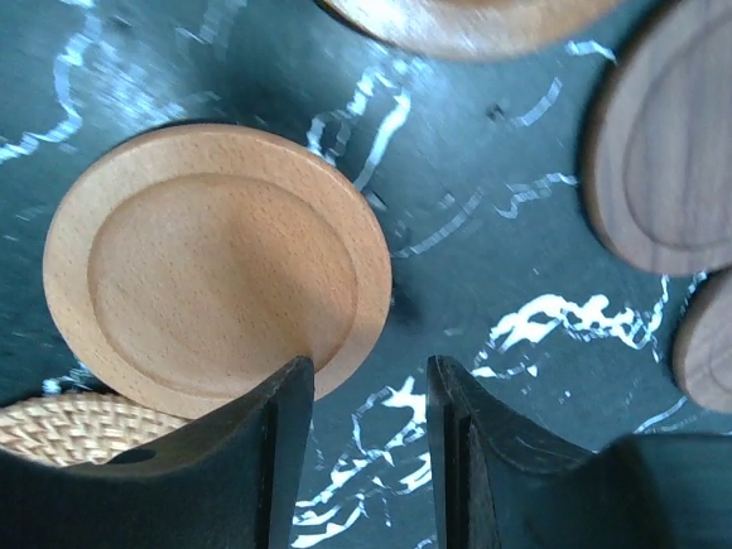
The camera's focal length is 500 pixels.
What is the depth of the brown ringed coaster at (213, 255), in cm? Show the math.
Real size: about 8.7 cm
Edges: (47, 295), (383, 238)
Size in the image = sqrt((383 - 47)^2 + (295 - 238)^2) = 341 px
Depth = focal length * real size / size in the image = 500 * 8.7 / 341 = 12.8 cm
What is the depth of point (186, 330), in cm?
13.7
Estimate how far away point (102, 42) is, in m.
0.104
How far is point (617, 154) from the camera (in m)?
0.135
